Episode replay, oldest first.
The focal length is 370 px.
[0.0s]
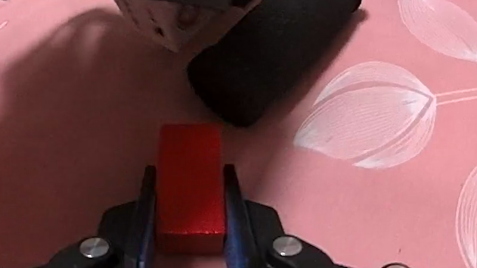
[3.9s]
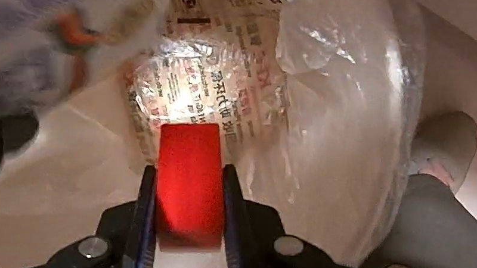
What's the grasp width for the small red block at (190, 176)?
0.020m
